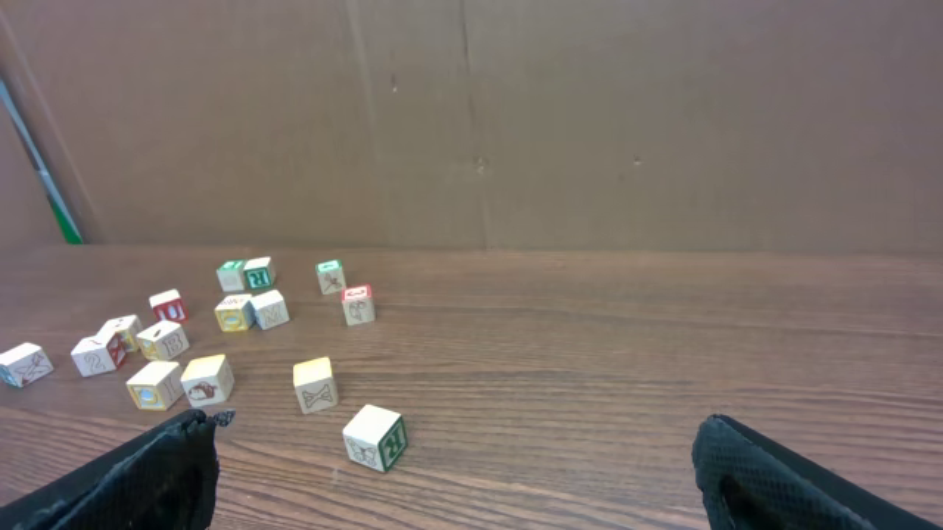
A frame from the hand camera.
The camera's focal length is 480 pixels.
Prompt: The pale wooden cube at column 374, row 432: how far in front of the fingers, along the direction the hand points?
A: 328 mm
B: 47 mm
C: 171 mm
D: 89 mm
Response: C

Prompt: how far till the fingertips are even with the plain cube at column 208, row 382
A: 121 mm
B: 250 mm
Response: B

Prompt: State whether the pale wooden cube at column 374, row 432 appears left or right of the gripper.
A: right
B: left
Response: B

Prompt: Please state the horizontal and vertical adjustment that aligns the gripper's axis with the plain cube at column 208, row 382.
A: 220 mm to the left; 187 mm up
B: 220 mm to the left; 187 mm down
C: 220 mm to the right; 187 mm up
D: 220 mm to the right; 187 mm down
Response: B

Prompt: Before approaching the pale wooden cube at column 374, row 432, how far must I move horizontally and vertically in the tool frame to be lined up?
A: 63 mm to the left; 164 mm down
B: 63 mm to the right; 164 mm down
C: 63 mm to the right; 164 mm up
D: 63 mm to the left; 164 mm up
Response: A

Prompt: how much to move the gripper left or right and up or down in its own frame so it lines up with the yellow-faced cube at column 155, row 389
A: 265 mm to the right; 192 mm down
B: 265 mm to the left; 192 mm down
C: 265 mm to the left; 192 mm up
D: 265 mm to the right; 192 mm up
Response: B

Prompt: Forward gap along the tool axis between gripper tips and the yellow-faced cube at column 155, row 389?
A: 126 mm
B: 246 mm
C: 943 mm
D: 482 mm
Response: B

